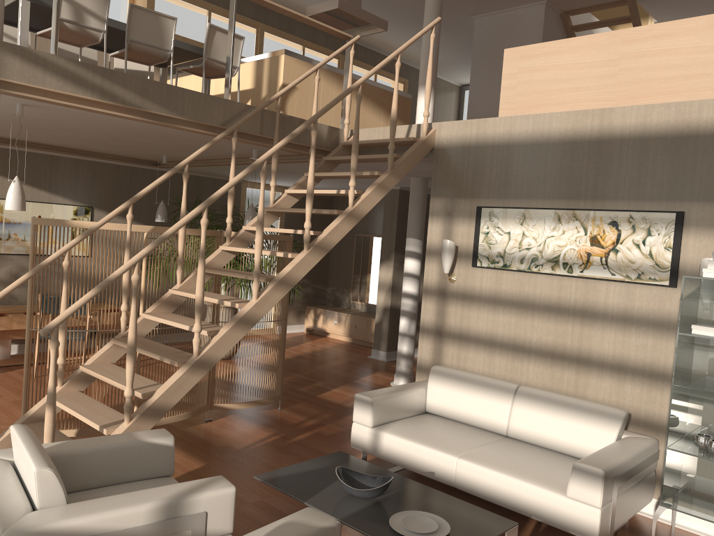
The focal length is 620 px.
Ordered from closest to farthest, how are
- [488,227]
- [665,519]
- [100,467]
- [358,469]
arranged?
[100,467], [358,469], [665,519], [488,227]

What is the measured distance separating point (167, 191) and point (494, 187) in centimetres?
516

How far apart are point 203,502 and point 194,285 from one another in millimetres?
2442

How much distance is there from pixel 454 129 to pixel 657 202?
1746 millimetres

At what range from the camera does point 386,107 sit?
7.93 metres

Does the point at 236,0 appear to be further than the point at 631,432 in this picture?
Yes

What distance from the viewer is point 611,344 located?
425cm

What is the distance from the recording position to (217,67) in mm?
5785

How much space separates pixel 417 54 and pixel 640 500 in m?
9.35

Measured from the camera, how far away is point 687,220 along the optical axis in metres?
3.94

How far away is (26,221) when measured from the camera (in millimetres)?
7183

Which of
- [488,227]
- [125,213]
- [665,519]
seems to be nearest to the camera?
[665,519]

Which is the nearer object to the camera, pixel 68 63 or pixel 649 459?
pixel 649 459

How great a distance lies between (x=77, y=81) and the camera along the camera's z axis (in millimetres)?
4116

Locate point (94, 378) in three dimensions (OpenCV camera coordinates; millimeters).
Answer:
(-1798, 757, 4236)

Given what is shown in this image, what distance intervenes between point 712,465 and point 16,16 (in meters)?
6.39

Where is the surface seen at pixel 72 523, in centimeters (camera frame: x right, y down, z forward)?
(-103, 92, 224)

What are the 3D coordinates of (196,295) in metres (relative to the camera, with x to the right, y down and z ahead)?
(-0.96, 0.17, 3.72)

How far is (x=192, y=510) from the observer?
251 cm

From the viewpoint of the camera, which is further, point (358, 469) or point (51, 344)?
point (358, 469)

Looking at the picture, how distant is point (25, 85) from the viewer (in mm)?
3895

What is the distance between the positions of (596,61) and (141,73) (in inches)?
188

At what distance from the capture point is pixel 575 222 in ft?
14.5
